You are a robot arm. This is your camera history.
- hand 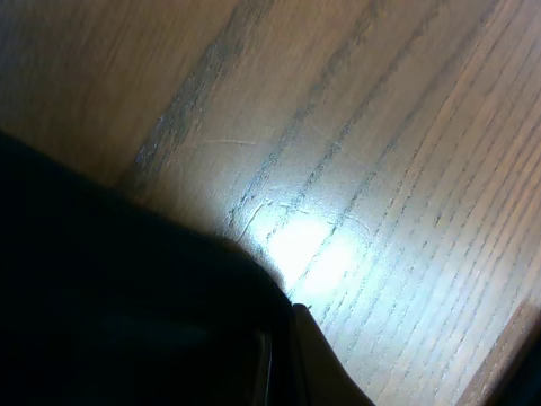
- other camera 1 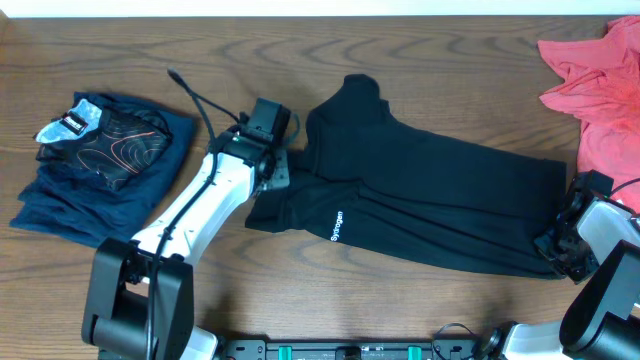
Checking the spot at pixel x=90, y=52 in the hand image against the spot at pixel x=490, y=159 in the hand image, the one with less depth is the spot at pixel x=90, y=52 in the hand image.
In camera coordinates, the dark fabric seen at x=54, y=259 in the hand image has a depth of 8 centimetres.
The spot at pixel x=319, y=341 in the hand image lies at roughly 8 centimetres from the camera.
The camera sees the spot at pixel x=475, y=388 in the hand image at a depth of 15 centimetres.
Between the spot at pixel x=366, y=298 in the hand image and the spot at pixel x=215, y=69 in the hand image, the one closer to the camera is the spot at pixel x=215, y=69 in the hand image.
